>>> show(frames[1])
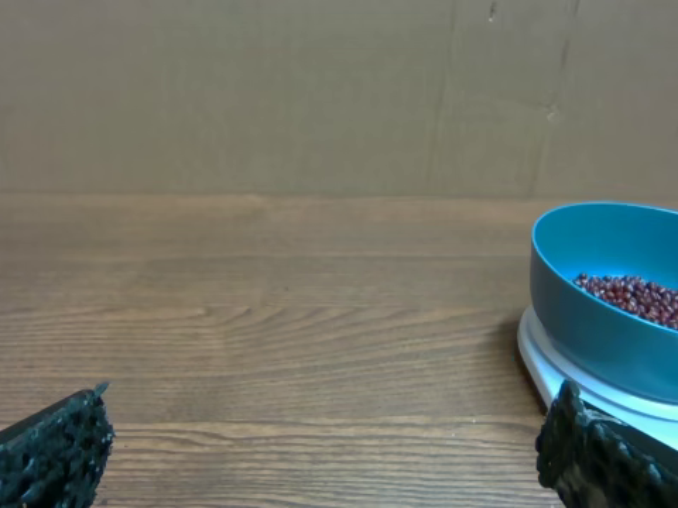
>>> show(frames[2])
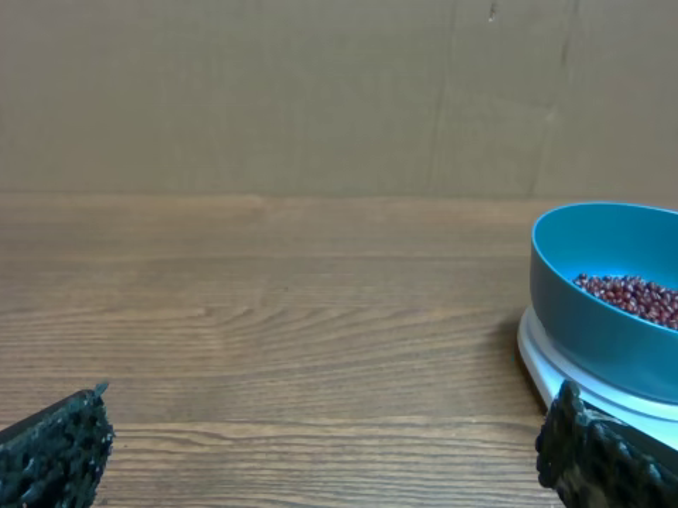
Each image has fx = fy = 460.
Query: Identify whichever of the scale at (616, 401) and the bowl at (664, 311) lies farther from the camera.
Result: bowl
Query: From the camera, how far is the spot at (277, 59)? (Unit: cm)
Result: 52.6
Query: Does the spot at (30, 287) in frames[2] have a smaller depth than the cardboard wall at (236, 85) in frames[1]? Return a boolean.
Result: True
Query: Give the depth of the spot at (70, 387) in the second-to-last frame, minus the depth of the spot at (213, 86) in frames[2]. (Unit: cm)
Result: -23.2
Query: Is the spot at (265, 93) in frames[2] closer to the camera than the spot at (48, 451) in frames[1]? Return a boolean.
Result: False
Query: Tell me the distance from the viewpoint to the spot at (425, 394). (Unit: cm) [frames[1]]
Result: 31.3
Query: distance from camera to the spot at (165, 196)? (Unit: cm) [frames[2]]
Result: 58.4
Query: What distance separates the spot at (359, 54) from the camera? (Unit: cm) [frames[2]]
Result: 52.9
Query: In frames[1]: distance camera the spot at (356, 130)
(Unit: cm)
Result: 57.2
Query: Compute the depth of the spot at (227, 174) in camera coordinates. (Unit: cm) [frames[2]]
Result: 58.9
